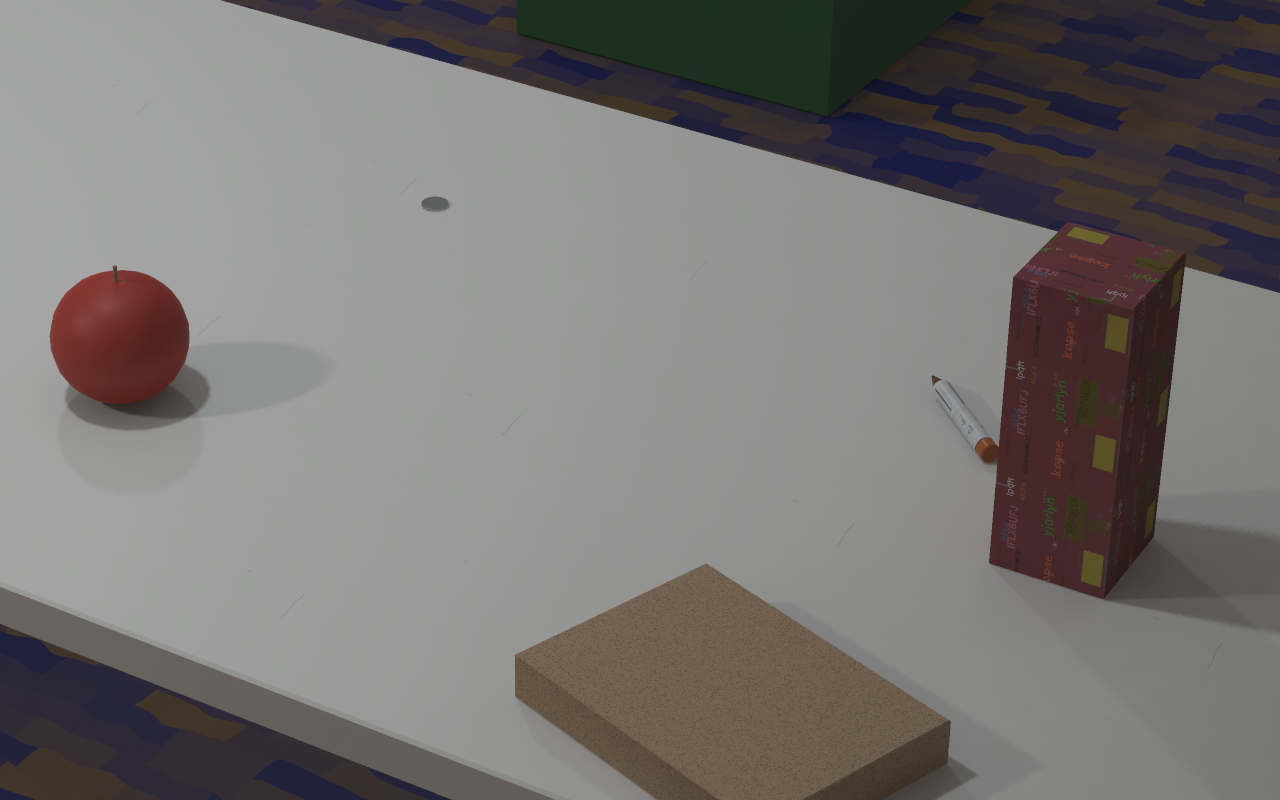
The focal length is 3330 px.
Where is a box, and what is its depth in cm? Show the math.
Pixel: (1085, 407)
Edges: (1063, 585), (1103, 231)
Size in the image = √((1103 - 1063)² + (585 - 231)²) = 356 px
True size ≈ 20.0 cm
Depth = focal length · true size / size in the image = 3330 · 20.0 / 356 = 187.1 cm
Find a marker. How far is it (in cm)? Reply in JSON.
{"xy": [965, 419], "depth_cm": 199.5}
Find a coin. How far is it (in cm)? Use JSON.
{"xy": [434, 204], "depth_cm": 224.0}
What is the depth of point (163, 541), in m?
1.89
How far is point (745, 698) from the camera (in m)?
1.72
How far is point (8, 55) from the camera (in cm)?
243.3
